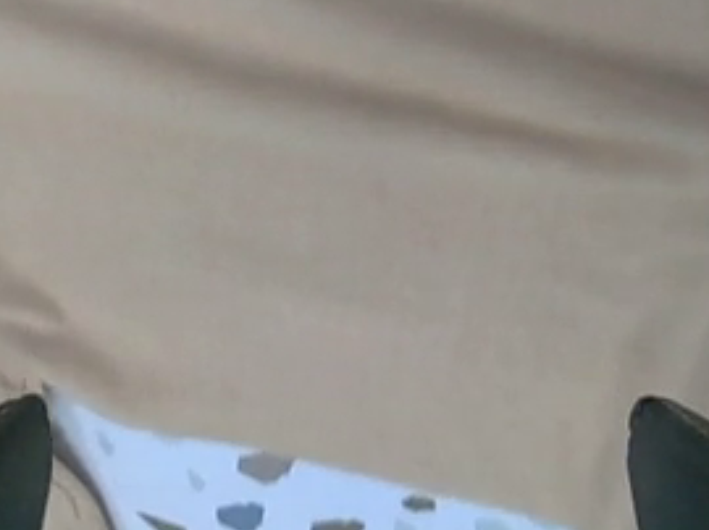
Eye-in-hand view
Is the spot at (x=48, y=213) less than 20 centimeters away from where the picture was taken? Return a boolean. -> false
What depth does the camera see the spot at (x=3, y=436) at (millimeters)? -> Roughly 126 millimeters.
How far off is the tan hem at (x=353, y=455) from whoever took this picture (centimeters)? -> Its depth is about 29.8 centimeters.
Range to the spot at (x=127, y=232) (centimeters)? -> It's about 28.0 centimeters away.
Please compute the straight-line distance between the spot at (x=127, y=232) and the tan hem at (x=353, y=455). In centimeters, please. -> Around 9.0 centimeters.
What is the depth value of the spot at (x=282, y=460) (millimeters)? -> I'd estimate 307 millimeters.
